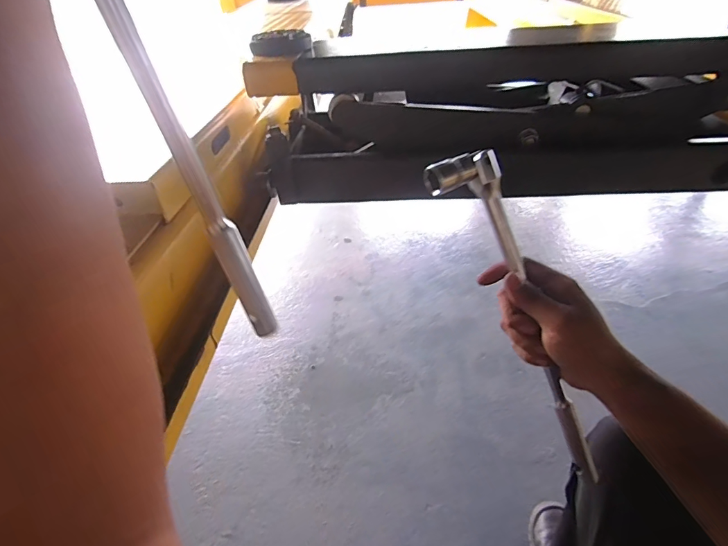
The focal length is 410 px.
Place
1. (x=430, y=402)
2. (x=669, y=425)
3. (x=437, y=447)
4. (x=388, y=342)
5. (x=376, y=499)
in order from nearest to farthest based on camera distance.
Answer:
1. (x=669, y=425)
2. (x=376, y=499)
3. (x=437, y=447)
4. (x=430, y=402)
5. (x=388, y=342)

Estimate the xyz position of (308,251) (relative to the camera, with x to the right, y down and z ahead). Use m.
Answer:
(-0.228, -0.087, 1.682)

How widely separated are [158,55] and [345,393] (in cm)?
194.9

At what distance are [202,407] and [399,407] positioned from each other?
539 millimetres

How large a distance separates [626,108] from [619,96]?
2.4 centimetres

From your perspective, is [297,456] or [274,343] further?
[274,343]

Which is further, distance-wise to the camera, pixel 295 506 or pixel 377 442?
pixel 377 442

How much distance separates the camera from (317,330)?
1335mm

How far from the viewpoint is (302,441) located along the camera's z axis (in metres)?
1.04

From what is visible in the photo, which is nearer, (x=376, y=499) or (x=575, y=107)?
(x=575, y=107)

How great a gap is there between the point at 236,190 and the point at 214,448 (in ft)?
2.28

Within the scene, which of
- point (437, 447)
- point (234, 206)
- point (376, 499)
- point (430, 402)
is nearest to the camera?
point (234, 206)

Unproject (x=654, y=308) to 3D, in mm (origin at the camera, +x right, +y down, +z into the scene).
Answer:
(923, 114, 1296)

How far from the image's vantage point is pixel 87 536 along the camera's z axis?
0.15m

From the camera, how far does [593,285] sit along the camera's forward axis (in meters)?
1.38

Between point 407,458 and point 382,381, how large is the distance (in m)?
0.23

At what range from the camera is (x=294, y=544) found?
0.86 metres

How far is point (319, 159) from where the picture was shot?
70.6cm

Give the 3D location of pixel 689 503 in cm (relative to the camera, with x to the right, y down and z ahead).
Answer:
(29.0, 20.6, 36.3)

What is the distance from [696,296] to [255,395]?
56.13 inches

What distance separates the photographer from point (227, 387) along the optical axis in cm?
117.8

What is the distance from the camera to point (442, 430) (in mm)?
1047

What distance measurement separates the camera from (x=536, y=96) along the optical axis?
0.80 m
